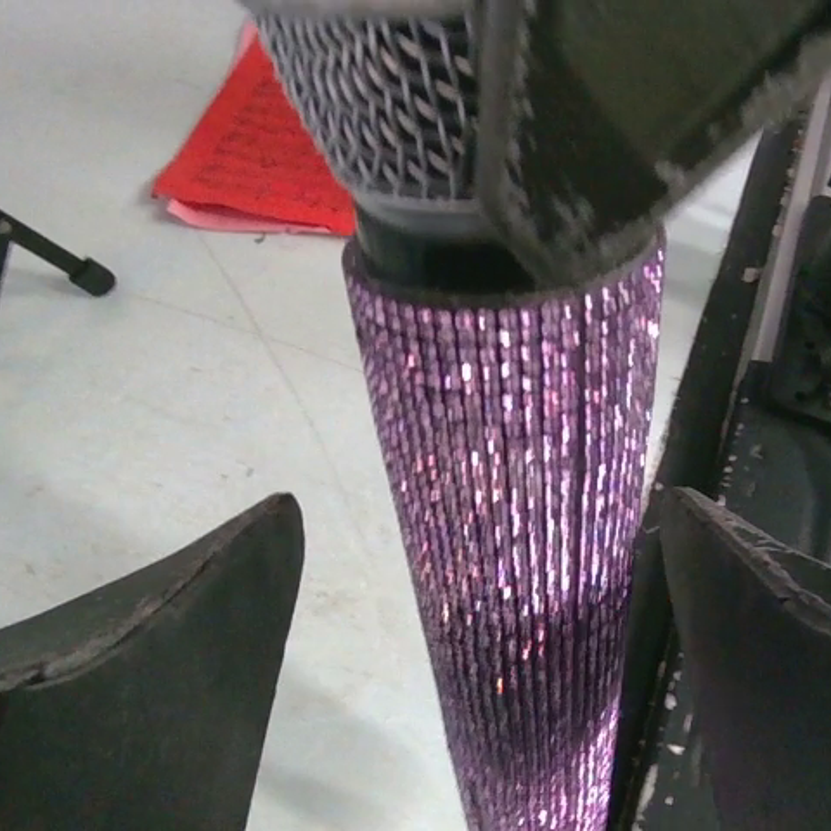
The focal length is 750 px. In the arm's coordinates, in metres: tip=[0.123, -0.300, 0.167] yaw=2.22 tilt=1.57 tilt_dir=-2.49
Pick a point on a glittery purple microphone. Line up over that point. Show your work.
Glittery purple microphone: pixel (508, 373)
Spot straight below the gripper: (438, 741)
Error right in the image ≈ -0.003 m
Error up in the image ≈ -0.028 m, after correcting for the viewing angle (in raw pixels, the point is above the landing spot)
Image right, in the arm's axes = (cos(yaw), sin(yaw)) = (cos(2.22), sin(2.22)) = (-0.605, 0.797)
Image up, in the arm's axes = (-sin(yaw), cos(yaw)) = (-0.797, -0.605)
Move = error right × image right + error up × image up = -0.003 × (-0.605, 0.797) + (-0.028) × (-0.797, -0.605) = (0.024, 0.015) m
New position = tip + move = (0.123, -0.300) + (0.024, 0.015) = (0.147, -0.285) m
Distance to move = √(0.024² + 0.015²) = 0.028 m
Lined up already (within 0.02 m)? 0.028 ≥ 0.02, so no
